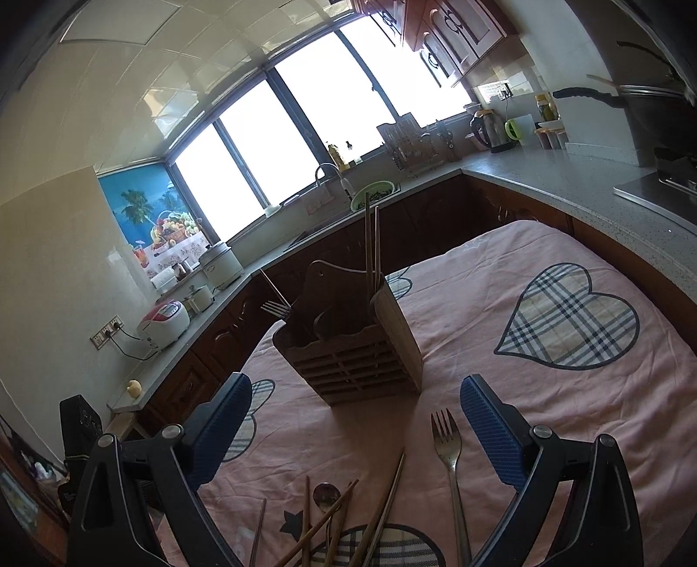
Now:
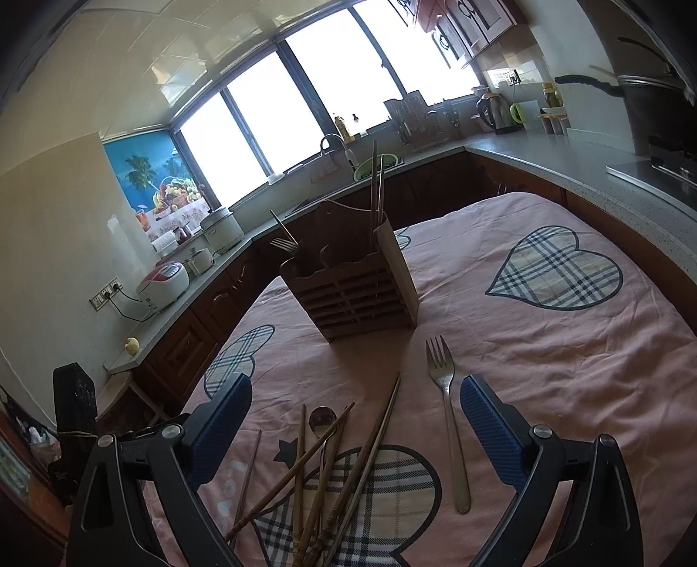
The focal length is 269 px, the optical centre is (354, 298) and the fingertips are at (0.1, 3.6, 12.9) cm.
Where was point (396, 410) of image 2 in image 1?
[401, 487]
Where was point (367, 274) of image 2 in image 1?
[366, 347]
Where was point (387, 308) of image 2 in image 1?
[389, 377]
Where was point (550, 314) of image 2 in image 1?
[563, 376]
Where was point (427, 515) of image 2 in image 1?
out of view
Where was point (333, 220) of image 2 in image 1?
[326, 282]
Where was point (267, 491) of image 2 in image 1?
[275, 560]
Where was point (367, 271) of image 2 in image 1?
[366, 344]
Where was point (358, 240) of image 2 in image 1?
[354, 303]
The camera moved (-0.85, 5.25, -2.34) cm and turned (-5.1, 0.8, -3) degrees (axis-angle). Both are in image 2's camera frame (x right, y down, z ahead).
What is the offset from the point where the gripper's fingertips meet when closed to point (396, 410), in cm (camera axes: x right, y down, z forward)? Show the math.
Match in image 1: (401, 487)
Lens distortion: too large to triangulate
Estimated depth ≈ 24.1 cm
Right of the camera ≈ 4.1 cm
Down from the camera ≈ 10.7 cm
Offset = (right, down, depth) - fingertips = (4.1, 10.7, 24.1) - (0.1, 3.6, 12.9) = (4.0, 7.1, 11.2) cm
Between the fingers? no
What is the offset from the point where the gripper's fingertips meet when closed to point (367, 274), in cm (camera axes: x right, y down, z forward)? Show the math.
Match in image 1: (366, 347)
Lens distortion: small
Without the rotation = (366, 347) rotated by (5.1, -0.8, 3) degrees = (360, 323)
Shift in y = 323 - 274 = 49 px
Pixels from centre = 323 - 298 = 25 px
Depth = (focal length × move down - pixels from centre × move ahead) / shift = (269 × 5.25 - 25 × (-2.34)) / 49 = (1412.25 - (-58.5)) / 49 = 1470.75 / 49 = 30.0 cm
Right of the camera = (x - centre x) × depth / focal length = (367 - 354) × 30.0 / 269 = 1.4 cm
Down from the camera = (y - centre y) × depth / focal length = (274 - 298) × 30.0 / 269 = -2.7 cm
Offset = (right, down, depth) - fingertips = (1.4, -2.7, 30.0) - (0.1, 3.6, 12.9) = (1.3, -6.3, 17.1) cm
Between the fingers? no
